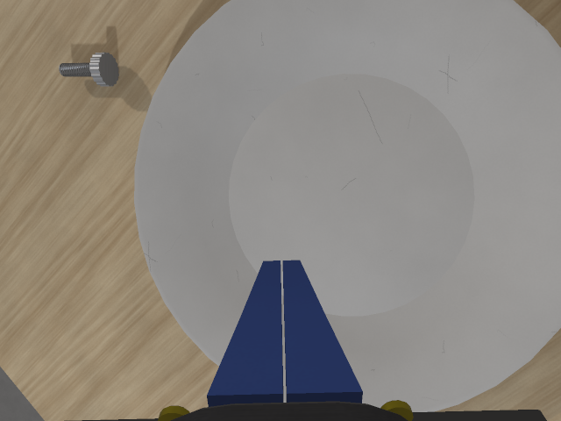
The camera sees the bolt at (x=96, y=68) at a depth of 9.2 inches.
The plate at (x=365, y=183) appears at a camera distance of 8.7 inches.
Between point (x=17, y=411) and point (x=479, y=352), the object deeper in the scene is point (x=17, y=411).
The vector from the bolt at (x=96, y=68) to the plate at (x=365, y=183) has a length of 6.5 inches.
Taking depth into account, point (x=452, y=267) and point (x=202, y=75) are 6.6 inches apart.
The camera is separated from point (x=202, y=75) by 8.7 inches.
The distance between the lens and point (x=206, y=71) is 8.6 inches.
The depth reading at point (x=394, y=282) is 8.8 inches.
